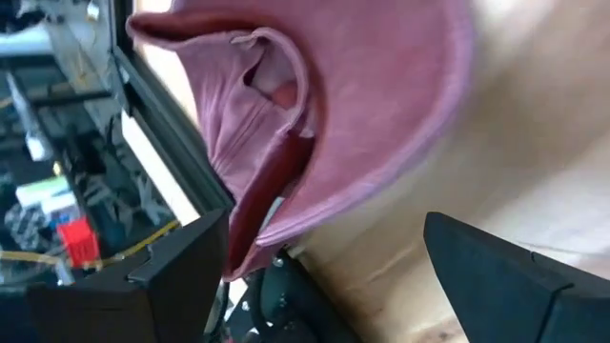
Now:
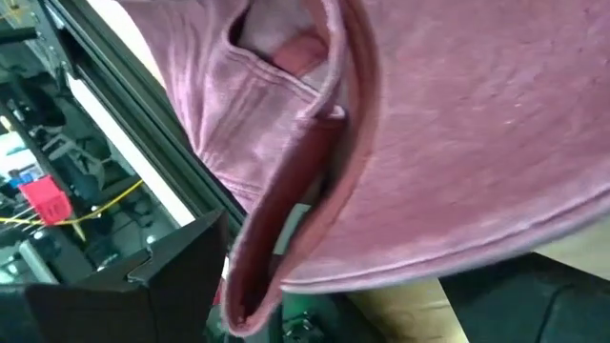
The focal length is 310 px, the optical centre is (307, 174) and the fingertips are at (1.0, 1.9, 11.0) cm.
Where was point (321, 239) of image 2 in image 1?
[285, 209]
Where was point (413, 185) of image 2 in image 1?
[335, 174]
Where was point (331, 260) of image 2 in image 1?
[286, 219]
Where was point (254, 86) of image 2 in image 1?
[257, 113]
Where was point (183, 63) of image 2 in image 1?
[212, 92]
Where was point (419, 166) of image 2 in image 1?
[340, 163]
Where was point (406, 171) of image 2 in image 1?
[333, 167]
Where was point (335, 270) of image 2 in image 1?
[287, 223]
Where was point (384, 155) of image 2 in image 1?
[325, 159]
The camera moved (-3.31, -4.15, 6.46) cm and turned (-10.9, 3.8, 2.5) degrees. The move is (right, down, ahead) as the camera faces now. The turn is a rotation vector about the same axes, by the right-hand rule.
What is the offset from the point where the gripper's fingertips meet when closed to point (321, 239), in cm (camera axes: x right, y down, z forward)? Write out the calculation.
In image 1: (285, 209)
Lens distortion: small
Corrected for the turn = (285, 209) rotated by (10.9, -3.8, -2.5) degrees = (265, 151)
Parallax in y = 151 - 239 = -88 px
Pixels from centre = 151 - 174 = -23 px
Depth = (focal length · move down - pixels from centre · move ahead) / parallax = (310 · (-4.15) - (-23) · 6.46) / (-88) = (-1286.5 - (-148.58)) / (-88) = -1137.92 / (-88) = 12.9 cm
Right of the camera = (x - centre x) · depth / focal length = (321 - 307) · 12.9 / 310 = 0.6 cm
Down from the camera = (y - centre y) · depth / focal length = (239 - 174) · 12.9 / 310 = 2.7 cm
From the fingertips = (right, down, depth) - fingertips = (0.6, 2.7, 12.9) - (1.0, 1.9, 11.0) = (-0.4, 0.8, 1.9) cm
If I closed now, would that point be between the fingertips? no
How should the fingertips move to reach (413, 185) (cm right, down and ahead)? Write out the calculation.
In image 1: (335, 174)
Lens distortion: small
Corrected for the turn = (335, 174) rotated by (10.9, -3.8, -2.5) degrees = (313, 114)
Parallax in x = 313 - 413 = -100 px
Pixels from centre = 313 - 307 = 6 px
Depth = (focal length · move right - pixels from centre · move ahead) / parallax = (310 · (-3.31) - 6 · 6.46) / (-100) = (-1026.1 - 38.76) / (-100) = -1064.86 / (-100) = 10.6 cm
Right of the camera = (x - centre x) · depth / focal length = (413 - 307) · 10.6 / 310 = 3.6 cm
Down from the camera = (y - centre y) · depth / focal length = (185 - 174) · 10.6 / 310 = 0.4 cm
From the fingertips = (right, down, depth) - fingertips = (3.6, 0.4, 10.6) - (1.0, 1.9, 11.0) = (2.6, -1.5, -0.4) cm
If I closed now, would that point be between the fingertips? maybe
